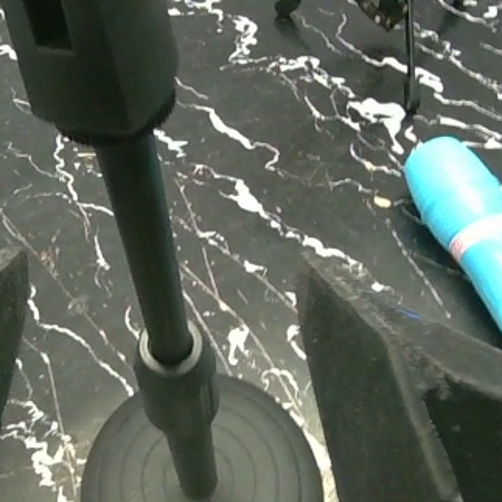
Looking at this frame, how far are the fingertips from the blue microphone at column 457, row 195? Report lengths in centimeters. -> About 24.0 centimetres
